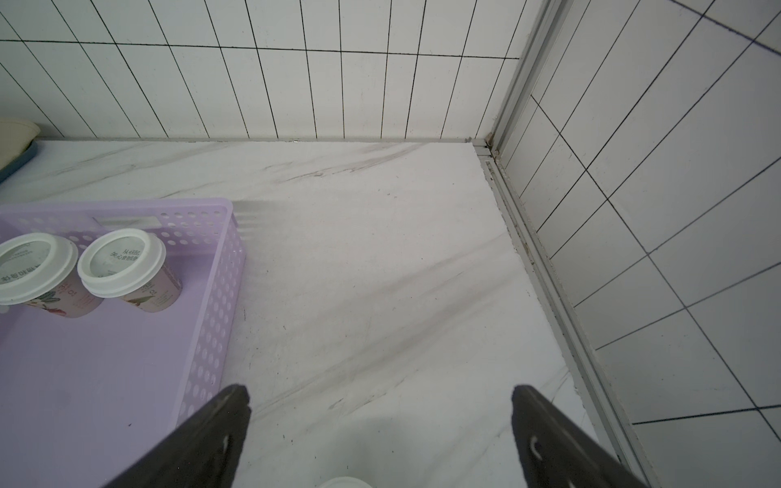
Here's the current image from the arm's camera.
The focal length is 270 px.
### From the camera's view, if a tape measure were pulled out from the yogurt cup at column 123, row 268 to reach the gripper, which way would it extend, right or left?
right

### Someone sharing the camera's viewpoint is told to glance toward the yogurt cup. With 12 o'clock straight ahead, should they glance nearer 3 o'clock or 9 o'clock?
9 o'clock

